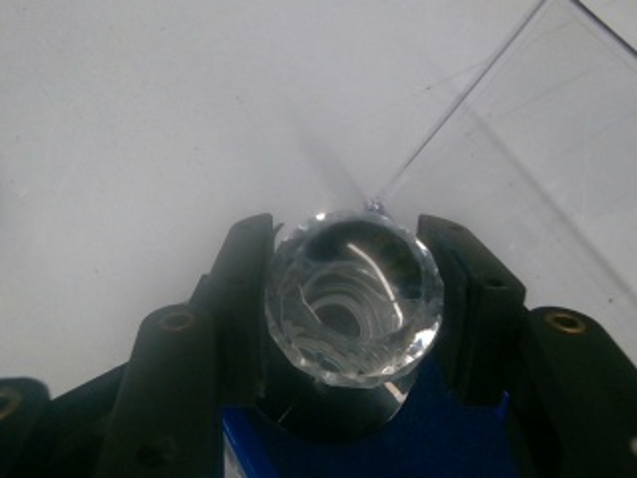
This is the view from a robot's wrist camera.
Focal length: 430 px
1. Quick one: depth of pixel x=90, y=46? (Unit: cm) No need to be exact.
Around 20 cm.
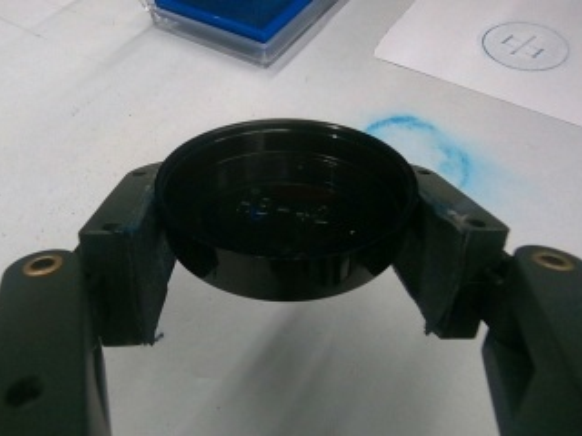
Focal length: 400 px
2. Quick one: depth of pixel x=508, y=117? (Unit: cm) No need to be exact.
Around 18 cm.
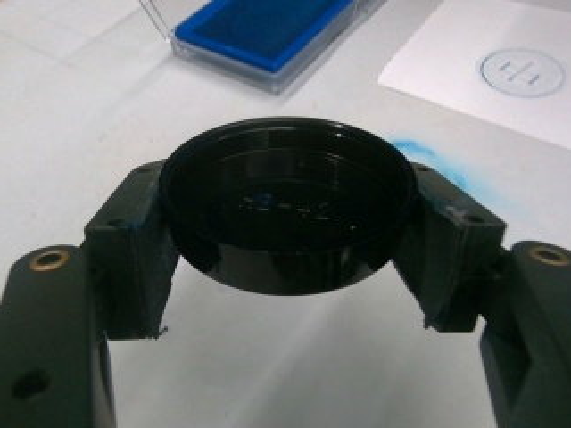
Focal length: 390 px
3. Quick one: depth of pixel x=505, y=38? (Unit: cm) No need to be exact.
Around 23 cm.
